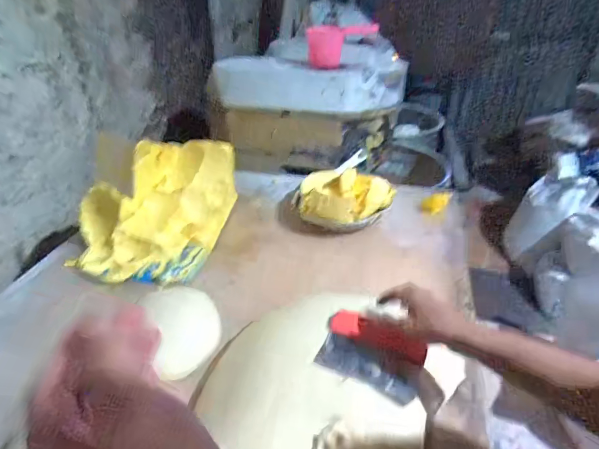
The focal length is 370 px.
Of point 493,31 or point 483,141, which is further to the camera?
point 483,141

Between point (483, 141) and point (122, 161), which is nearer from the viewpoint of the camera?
point (122, 161)

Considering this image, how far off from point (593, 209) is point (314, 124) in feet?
4.183

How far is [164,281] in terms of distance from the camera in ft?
2.499

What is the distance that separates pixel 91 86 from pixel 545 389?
4.715ft

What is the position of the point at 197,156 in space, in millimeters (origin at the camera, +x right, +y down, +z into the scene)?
(-259, -173, 936)

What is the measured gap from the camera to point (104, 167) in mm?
1349

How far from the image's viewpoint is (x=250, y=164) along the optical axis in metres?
1.393

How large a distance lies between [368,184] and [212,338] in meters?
0.519

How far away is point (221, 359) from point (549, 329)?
1.530 m

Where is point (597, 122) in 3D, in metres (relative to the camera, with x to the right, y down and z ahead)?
(1.491, -0.512, 1.846)

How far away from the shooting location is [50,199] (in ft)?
4.050

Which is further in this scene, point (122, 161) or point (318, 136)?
point (122, 161)

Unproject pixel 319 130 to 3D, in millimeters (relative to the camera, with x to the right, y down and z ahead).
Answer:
(67, -311, 1216)

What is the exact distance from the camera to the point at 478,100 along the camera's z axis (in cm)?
194.4

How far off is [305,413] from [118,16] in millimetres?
1460

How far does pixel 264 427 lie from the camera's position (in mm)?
591

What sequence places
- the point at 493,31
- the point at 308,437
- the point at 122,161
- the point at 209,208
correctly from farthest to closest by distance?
1. the point at 493,31
2. the point at 122,161
3. the point at 209,208
4. the point at 308,437

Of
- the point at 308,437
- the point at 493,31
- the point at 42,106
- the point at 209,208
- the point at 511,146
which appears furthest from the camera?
the point at 511,146

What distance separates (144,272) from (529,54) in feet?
6.374

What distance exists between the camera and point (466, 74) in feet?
6.060

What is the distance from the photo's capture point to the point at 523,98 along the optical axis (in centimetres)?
192.5

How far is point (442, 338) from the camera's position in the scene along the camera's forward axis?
17.28 inches
